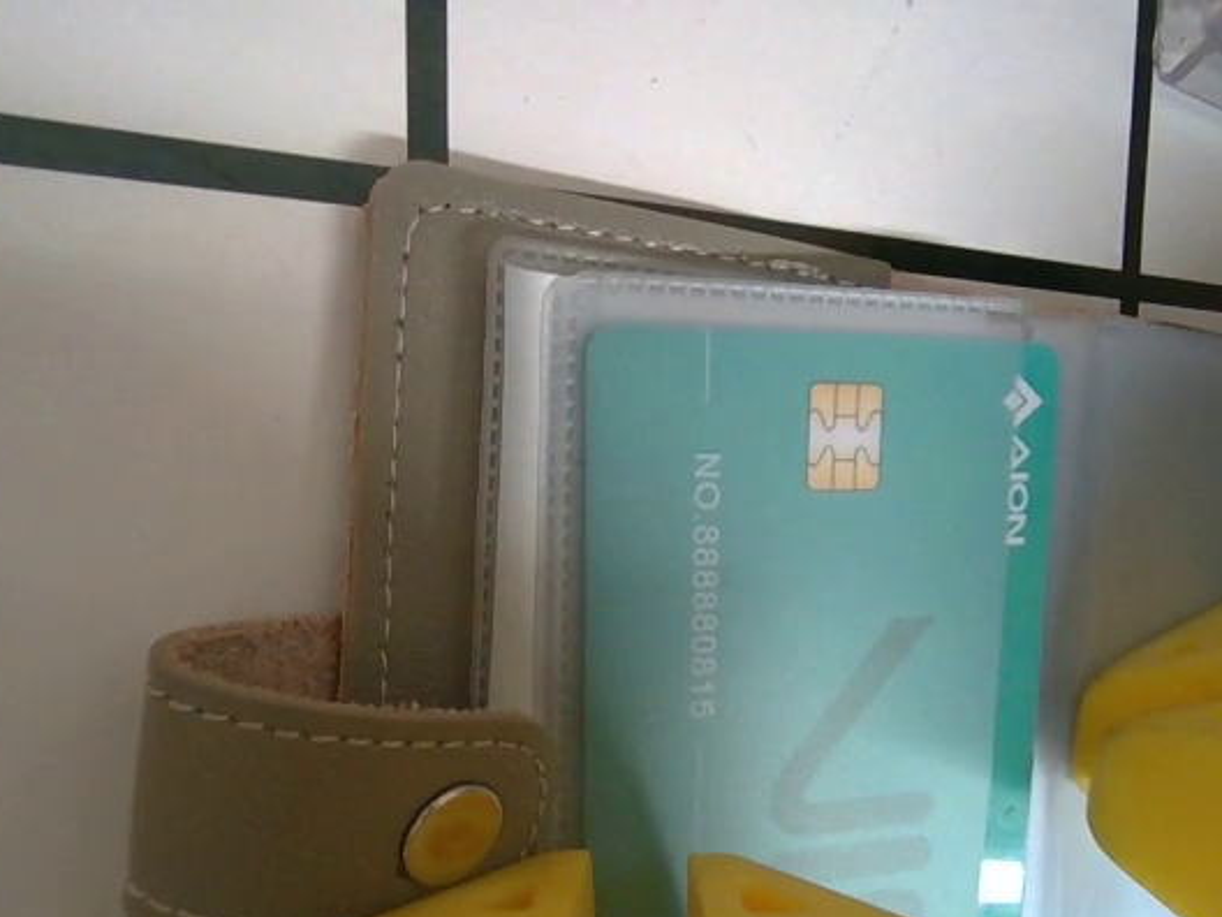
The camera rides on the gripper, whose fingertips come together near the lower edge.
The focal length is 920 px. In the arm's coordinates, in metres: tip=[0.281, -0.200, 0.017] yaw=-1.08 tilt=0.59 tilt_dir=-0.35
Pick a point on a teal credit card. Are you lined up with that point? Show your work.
Teal credit card: at (820, 508)
Spot straight below the gripper: (641, 894)
Gap right in the picture ~ 0.019 m
Gap up in the picture ~ 0.039 m
Picture right, in the arm's axes = (cos(yaw), sin(yaw)) = (cos(-1.08), sin(-1.08)) = (0.471, -0.882)
Picture up, in the arm's axes = (-sin(yaw), cos(yaw)) = (0.882, 0.471)
Move = gap right * picture right + gap up * picture up = 0.019 * (0.471, -0.882) + 0.039 * (0.882, 0.471) = (0.043, 0.002) m
New position = tip + move = (0.281, -0.200) + (0.043, 0.002) = (0.324, -0.198) m
Distance to move = sqrt(0.043**2 + 0.002**2) = 0.043 m
Lined up (within 0.02 m)? 0.043 >= 0.02, so no
